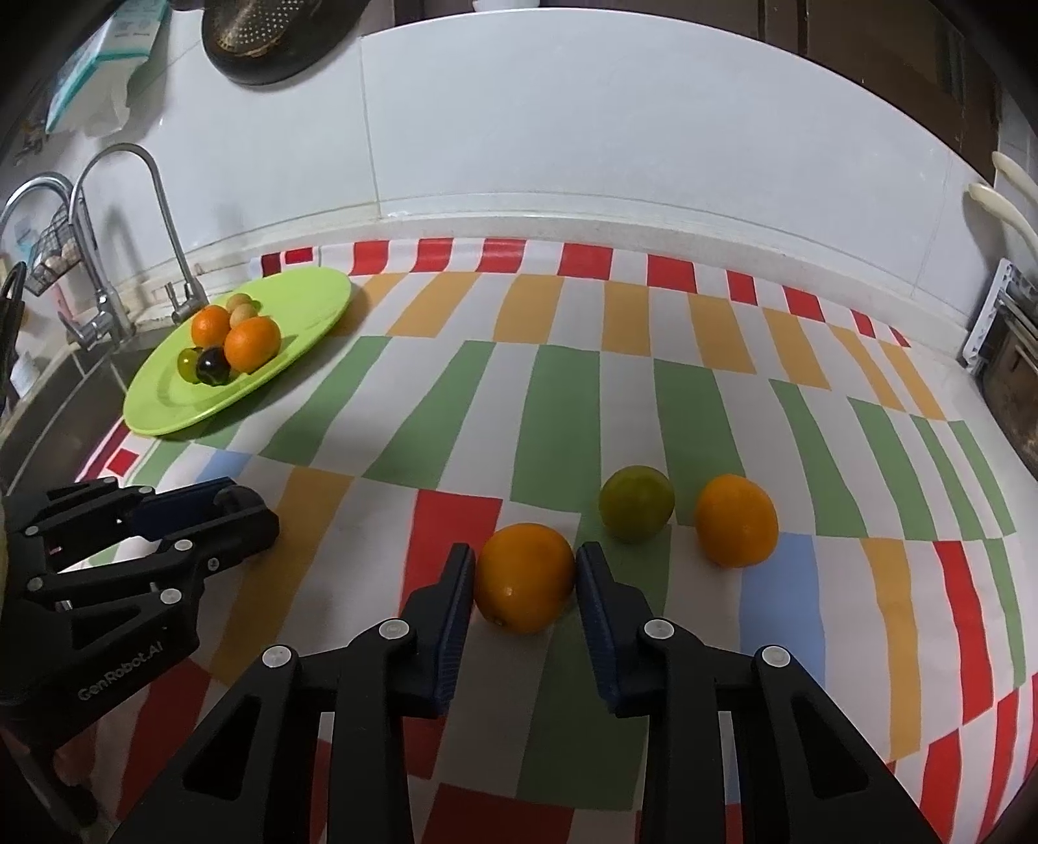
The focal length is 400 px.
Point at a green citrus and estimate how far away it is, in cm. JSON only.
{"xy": [636, 504], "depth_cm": 13.7}
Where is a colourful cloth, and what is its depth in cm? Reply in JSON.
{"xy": [584, 390], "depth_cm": 20.9}
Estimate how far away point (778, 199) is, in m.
0.256
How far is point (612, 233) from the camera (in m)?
0.309
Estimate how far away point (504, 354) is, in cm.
23.3
